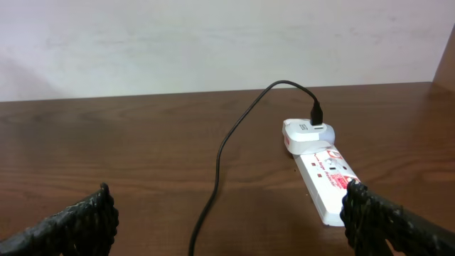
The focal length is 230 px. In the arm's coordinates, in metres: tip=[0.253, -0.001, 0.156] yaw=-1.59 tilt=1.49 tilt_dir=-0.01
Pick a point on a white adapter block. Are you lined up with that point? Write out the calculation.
White adapter block: at (328, 173)
Where the gripper would land if lowered straight down: below the picture
Gap right in the picture ≈ 0.123 m
Gap up in the picture ≈ 0.165 m
Picture right, in the arm's axes = (cos(yaw), sin(yaw)) = (cos(-1.59), sin(-1.59)) = (-0.019, -1.000)
Picture up, in the arm's axes = (-sin(yaw), cos(yaw)) = (1.000, -0.019)
Move = gap right × picture right + gap up × picture up = 0.123 × (-0.019, -1.000) + 0.165 × (1.000, -0.019) = (0.163, -0.126) m
Target = tip + move = (0.253, -0.001) + (0.163, -0.126) = (0.416, -0.127) m
Distance to move = √(0.163² + (-0.126)²) = 0.206 m
Lined up (within 0.02 m)? 0.206 ≥ 0.02, so no
